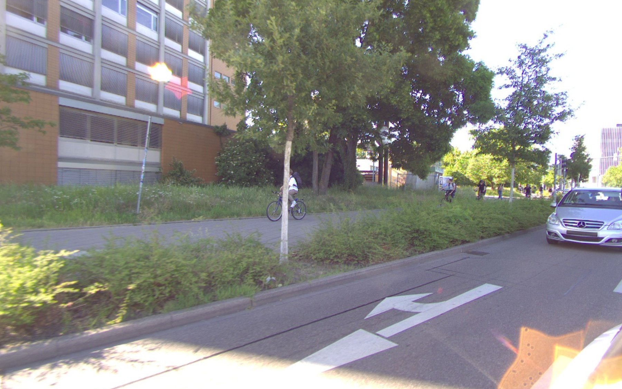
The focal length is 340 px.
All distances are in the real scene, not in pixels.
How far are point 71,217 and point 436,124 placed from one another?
1936 centimetres

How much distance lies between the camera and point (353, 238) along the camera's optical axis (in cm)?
666

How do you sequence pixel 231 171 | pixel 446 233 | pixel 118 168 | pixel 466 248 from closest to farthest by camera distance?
pixel 446 233 < pixel 466 248 < pixel 118 168 < pixel 231 171

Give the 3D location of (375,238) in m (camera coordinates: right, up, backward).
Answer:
(1.35, -0.90, -7.24)

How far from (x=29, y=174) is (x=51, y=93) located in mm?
3712

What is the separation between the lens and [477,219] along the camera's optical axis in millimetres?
9526

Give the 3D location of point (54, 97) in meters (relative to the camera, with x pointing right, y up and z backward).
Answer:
(-12.04, 4.40, -16.02)

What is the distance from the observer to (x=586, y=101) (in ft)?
41.8

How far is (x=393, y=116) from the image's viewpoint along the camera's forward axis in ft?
59.4

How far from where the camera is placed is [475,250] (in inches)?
332

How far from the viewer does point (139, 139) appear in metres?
20.2

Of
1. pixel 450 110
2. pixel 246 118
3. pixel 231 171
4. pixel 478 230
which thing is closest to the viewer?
pixel 246 118

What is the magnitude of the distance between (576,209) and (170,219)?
1129cm

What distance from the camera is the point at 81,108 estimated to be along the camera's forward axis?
17248mm

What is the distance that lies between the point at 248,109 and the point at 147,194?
709 centimetres

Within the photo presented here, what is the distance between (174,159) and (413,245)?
17.1 metres

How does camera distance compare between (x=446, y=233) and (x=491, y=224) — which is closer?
(x=446, y=233)

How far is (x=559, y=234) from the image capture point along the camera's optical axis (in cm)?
915

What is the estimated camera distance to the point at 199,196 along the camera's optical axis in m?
12.5

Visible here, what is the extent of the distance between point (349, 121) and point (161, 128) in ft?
42.1

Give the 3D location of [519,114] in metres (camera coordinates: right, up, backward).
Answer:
(7.39, 2.72, -12.12)

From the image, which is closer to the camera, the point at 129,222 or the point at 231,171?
the point at 129,222

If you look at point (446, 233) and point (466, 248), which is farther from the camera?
point (466, 248)
